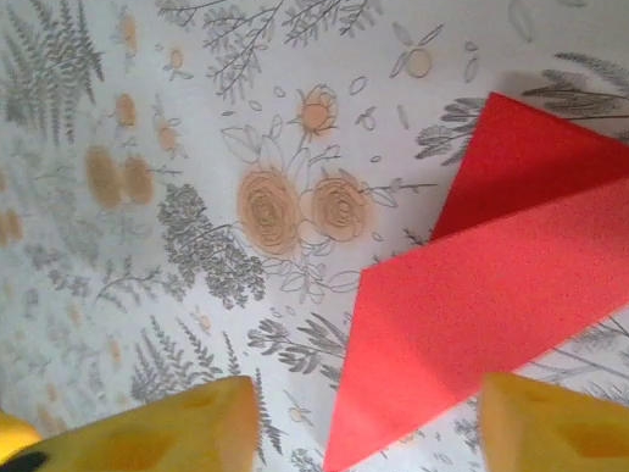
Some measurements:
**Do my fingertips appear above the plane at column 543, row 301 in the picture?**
No.

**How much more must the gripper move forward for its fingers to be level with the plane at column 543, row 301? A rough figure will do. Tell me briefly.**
Something like 4 cm.

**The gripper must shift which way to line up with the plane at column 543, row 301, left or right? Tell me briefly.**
I'm going with right.

